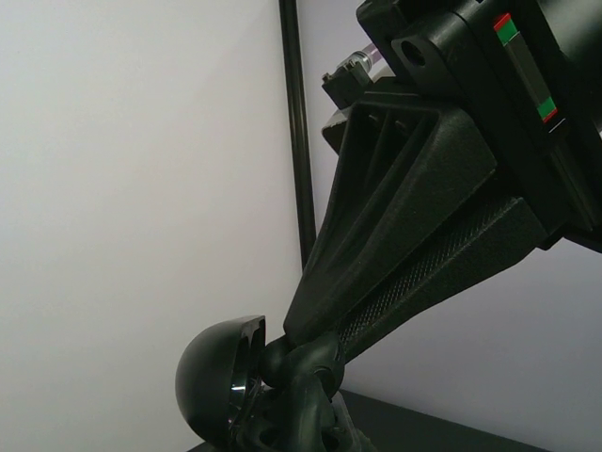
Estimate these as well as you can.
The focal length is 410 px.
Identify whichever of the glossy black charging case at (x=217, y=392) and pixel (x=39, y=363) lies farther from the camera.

pixel (x=39, y=363)

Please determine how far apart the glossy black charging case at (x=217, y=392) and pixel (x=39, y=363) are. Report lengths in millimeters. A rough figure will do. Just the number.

572

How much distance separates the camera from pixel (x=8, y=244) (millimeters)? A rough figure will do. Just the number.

507

